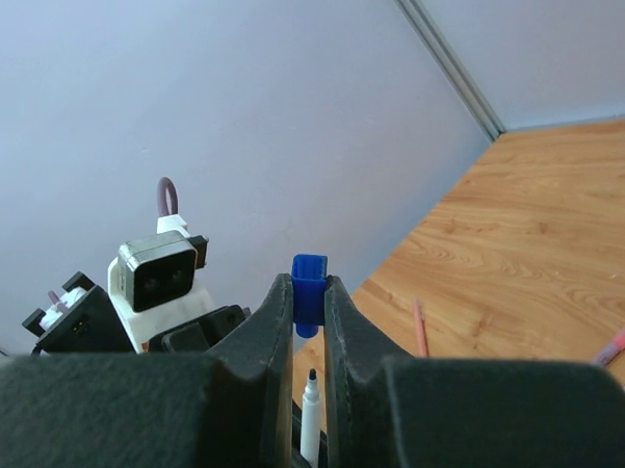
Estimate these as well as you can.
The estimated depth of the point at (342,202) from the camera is 85 cm.
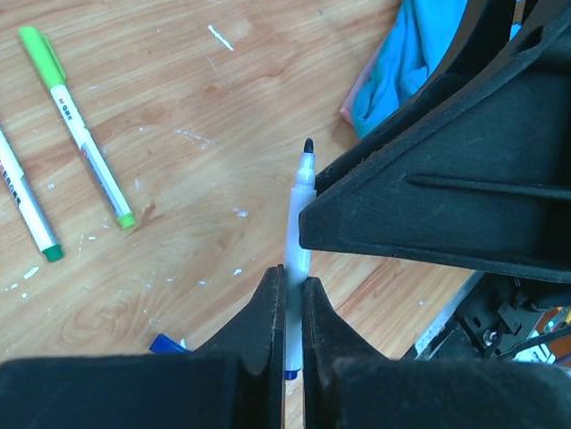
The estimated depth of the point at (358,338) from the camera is 9 cm.
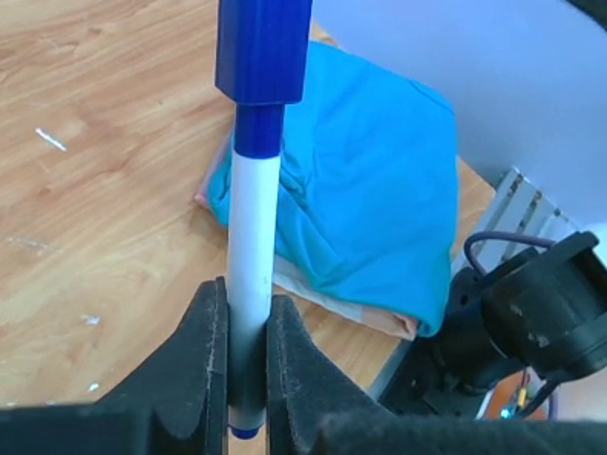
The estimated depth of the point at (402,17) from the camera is 70 cm.
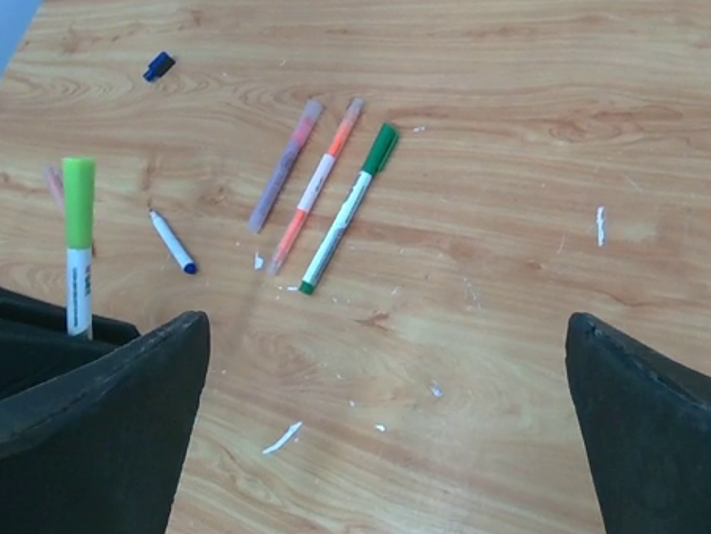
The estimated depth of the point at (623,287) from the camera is 36 cm.
